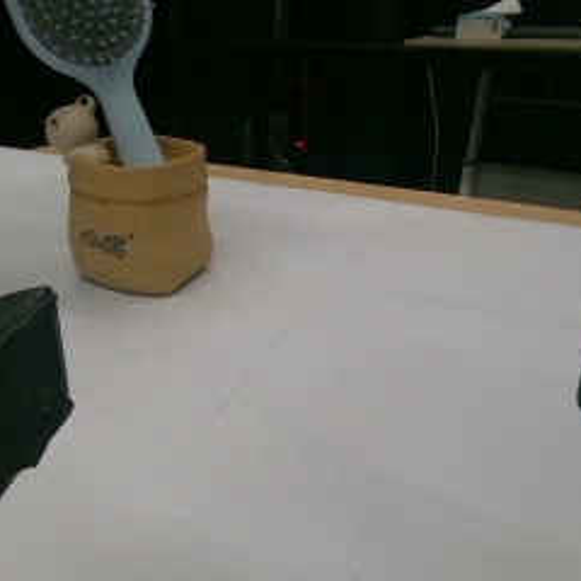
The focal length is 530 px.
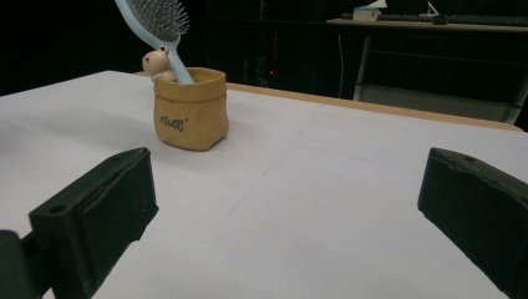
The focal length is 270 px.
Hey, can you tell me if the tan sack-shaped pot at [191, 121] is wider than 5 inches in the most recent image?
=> no
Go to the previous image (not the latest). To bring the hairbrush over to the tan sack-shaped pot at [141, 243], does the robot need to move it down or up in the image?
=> down
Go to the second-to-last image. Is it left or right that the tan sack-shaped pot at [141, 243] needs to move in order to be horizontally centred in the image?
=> right
